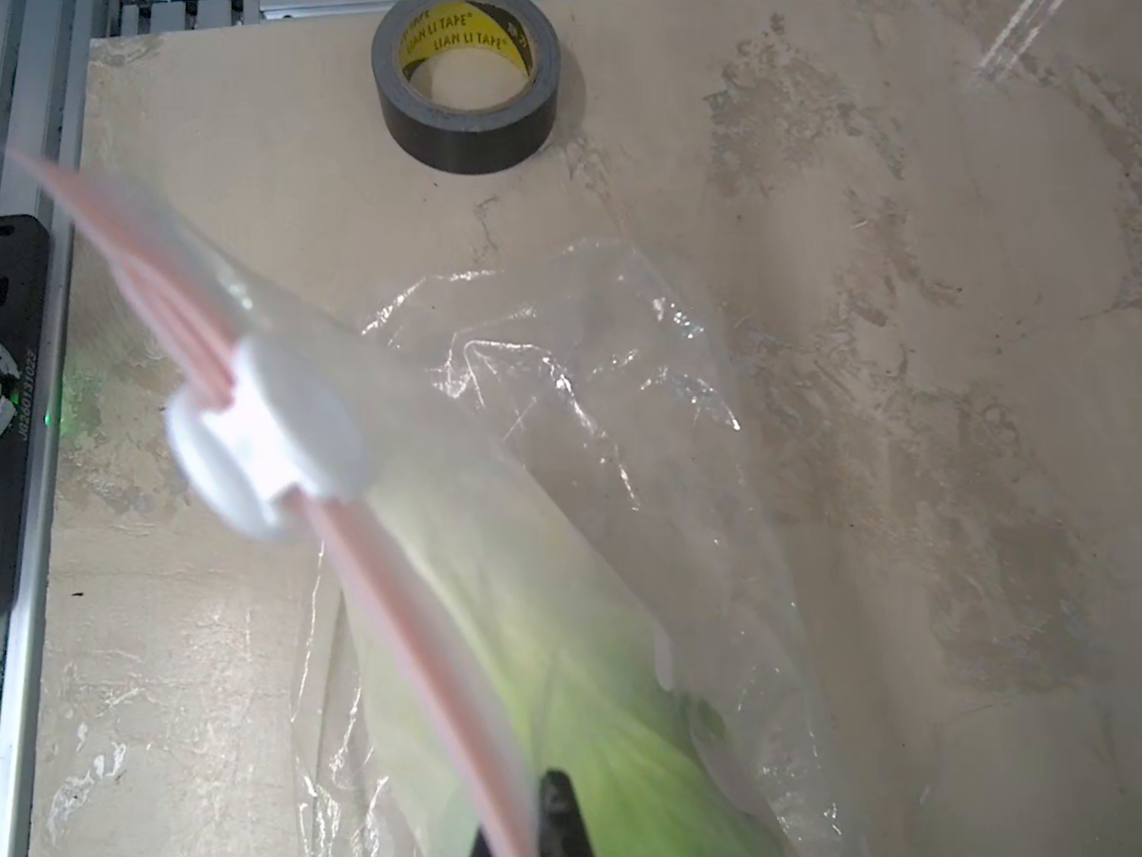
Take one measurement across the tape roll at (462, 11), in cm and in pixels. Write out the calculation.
True size ≈ 10.3 cm
Edge pixels: (374, 77), (559, 77)
Size in the image = 559 - 374 = 185 px
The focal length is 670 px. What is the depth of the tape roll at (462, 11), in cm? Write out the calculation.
Distance = focal length · true size / size in the image = 670 · 10.3 / 185 = 37.3 cm
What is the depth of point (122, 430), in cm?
33.3
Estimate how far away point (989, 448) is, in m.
0.350
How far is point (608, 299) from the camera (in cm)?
36.8
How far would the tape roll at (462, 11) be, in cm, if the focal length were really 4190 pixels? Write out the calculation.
Distance = focal length · true size / size in the image = 4190 · 10.3 / 185 = 233.3 cm
